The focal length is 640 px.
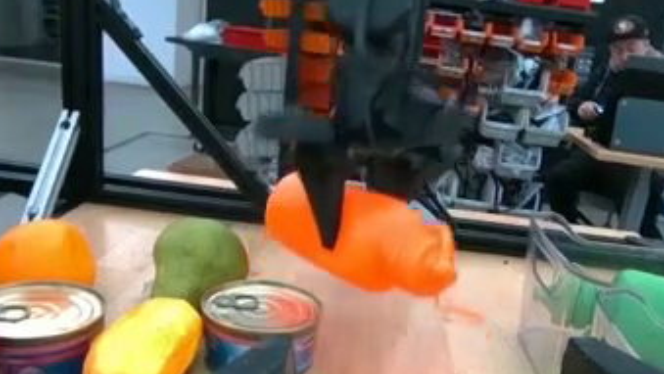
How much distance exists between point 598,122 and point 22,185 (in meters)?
2.15

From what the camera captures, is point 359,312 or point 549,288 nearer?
point 549,288

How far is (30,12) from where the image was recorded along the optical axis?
5224 mm

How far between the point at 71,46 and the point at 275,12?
2362 mm

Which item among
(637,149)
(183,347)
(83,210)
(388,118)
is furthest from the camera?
(637,149)

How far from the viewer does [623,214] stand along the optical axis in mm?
2622

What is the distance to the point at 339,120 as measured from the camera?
0.44 m

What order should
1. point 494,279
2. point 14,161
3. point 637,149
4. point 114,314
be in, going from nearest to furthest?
point 114,314
point 494,279
point 14,161
point 637,149

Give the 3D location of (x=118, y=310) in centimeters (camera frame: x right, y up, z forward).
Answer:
(-17.2, -10.0, 51.4)

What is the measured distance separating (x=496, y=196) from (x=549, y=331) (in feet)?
6.78

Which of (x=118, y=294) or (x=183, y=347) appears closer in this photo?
(x=183, y=347)

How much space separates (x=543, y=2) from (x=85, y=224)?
6.842ft

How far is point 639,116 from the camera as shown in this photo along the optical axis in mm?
2292

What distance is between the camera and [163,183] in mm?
834

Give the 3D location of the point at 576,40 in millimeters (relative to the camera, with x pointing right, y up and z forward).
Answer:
(885, 527, 2317)

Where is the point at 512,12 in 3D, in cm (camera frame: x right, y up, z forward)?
(66.1, 63.2, 236.9)

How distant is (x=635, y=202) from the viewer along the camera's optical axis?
256.0 centimetres

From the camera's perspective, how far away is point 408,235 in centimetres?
44.2

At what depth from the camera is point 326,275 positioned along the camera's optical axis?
62.6 centimetres

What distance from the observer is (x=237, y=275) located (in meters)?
0.51

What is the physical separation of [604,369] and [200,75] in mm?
3828

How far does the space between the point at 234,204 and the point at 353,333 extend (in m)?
0.32
